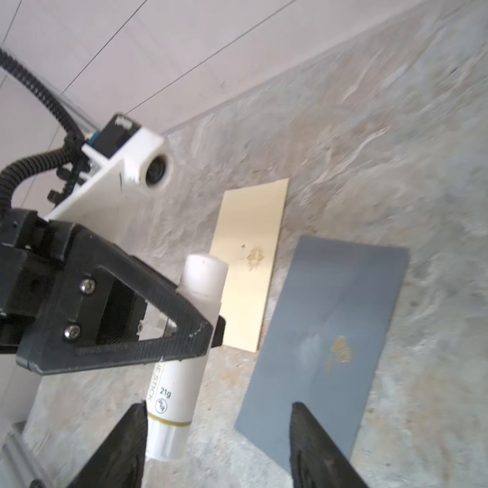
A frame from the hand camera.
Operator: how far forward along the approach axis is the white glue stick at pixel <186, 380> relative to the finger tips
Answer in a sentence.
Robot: The approach depth from the fingertips to the white glue stick at pixel <186, 380> is about 2.9 cm.
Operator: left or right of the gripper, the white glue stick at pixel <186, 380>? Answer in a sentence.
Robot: To center on the white glue stick at pixel <186, 380>, the arm must translate left.
